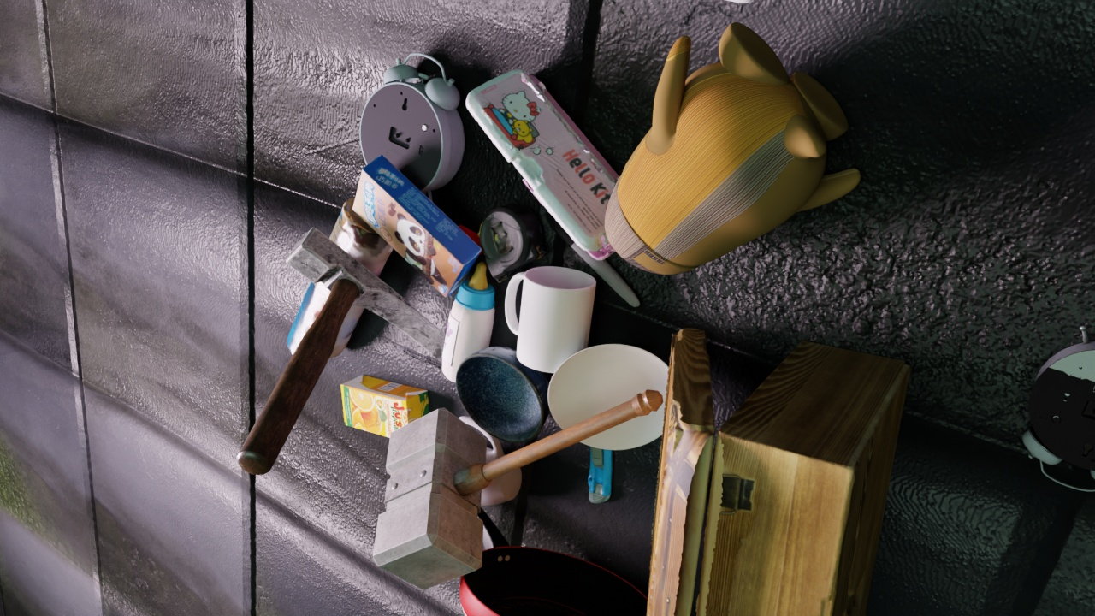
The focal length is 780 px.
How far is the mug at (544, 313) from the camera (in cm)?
82.4
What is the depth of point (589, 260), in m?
0.799
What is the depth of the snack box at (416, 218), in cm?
86.7
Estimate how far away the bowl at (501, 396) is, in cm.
87.1
